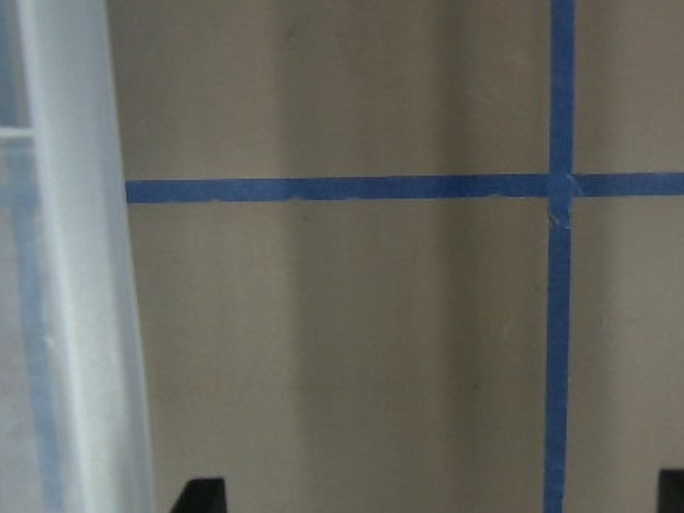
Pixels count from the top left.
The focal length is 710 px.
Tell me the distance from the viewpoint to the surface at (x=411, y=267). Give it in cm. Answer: 31.4
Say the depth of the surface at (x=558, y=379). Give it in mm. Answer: 318
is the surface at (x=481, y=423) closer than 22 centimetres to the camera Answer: no
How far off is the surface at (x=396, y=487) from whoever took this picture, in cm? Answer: 33.6
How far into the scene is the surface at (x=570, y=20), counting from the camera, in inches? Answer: 11.3
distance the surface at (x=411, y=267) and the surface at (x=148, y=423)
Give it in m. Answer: 0.143
